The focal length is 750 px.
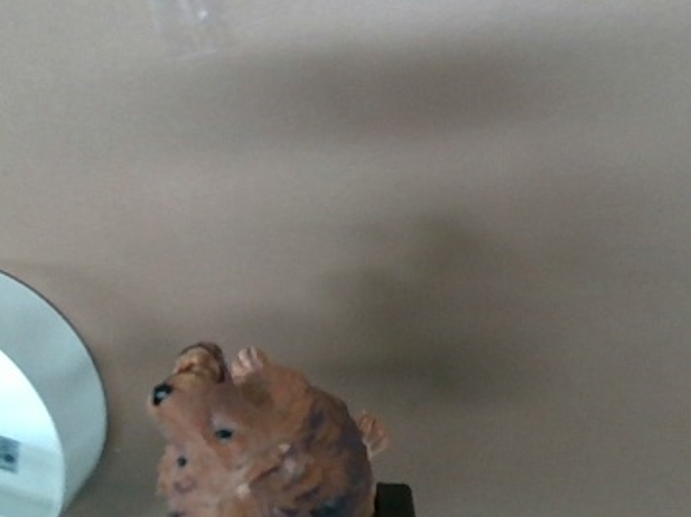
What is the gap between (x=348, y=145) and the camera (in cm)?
24.4

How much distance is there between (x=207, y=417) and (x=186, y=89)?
0.151 metres

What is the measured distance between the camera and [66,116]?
24.9cm

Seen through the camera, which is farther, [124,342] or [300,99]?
[124,342]

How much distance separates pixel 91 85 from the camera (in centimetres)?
24.5

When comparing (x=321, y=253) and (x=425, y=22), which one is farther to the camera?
(x=321, y=253)

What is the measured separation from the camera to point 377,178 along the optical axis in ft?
0.812

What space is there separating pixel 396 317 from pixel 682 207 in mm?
101

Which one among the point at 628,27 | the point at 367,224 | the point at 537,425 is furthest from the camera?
the point at 537,425

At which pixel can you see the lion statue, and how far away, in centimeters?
[267, 496], 11.5 centimeters

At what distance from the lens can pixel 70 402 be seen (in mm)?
262

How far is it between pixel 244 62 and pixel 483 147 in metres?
0.081

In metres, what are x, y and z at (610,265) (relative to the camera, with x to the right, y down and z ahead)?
(0.089, 0.002, 0.251)

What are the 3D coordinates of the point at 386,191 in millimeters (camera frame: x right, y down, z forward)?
(14, -22, 249)

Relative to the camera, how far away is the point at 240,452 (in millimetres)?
117

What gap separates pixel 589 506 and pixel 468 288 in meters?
0.102

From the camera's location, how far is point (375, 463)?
28.6cm

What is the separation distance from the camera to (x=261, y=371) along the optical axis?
12.9 centimetres
